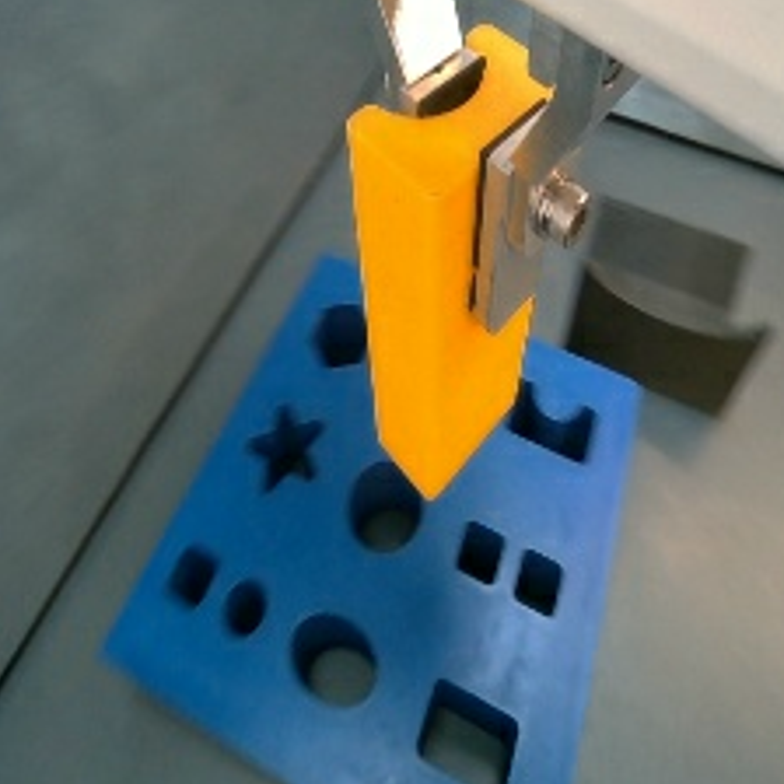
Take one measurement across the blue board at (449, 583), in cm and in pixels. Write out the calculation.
Actual span ≈ 22.6 cm
Opposite edges: (196, 480), (594, 643)
Span in pixels = √((594 - 196)² + (643 - 480)²) = 430 px
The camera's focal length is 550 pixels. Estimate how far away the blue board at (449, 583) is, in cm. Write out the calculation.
Depth = focal length × actual span / span in pixels = 550 × 22.6 / 430 = 28.9 cm
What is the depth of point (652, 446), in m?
0.381
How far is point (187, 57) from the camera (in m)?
0.376
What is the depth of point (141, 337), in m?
0.370
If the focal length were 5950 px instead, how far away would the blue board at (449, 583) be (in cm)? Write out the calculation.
Depth = focal length × actual span / span in pixels = 5950 × 22.6 / 430 = 312.7 cm
